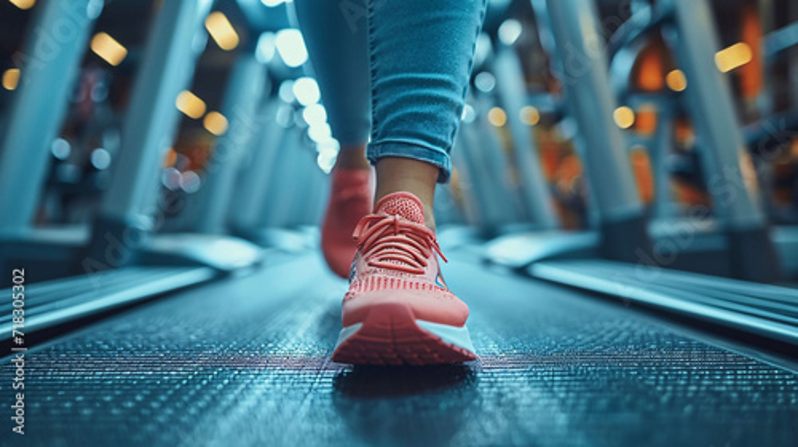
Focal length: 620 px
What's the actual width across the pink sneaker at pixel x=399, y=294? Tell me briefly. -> About 7.7 centimeters, judging by the image.
